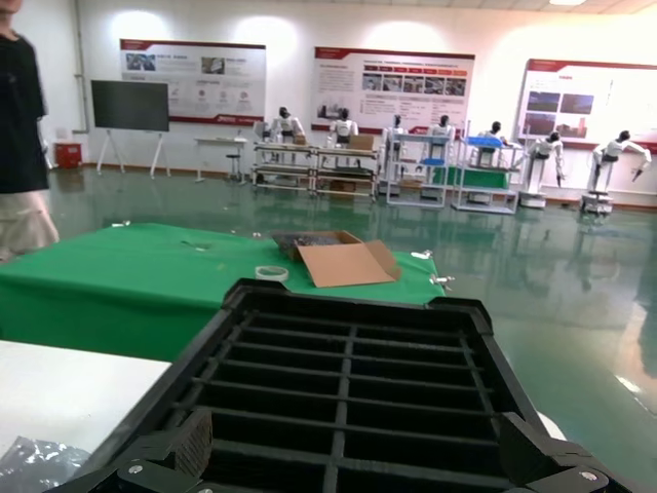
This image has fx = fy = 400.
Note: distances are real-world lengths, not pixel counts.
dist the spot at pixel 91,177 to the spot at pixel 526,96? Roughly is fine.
Around 24 ft, point to point.

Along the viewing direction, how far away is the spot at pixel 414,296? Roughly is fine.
3 ft, roughly.

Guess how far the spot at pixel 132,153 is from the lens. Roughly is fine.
It's 24 ft away.

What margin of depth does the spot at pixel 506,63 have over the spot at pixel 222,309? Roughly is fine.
Just about 19 ft.

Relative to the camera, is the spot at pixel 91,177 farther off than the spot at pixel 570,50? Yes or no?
Yes

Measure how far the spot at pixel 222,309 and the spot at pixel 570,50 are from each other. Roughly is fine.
Straight line: 24 ft.

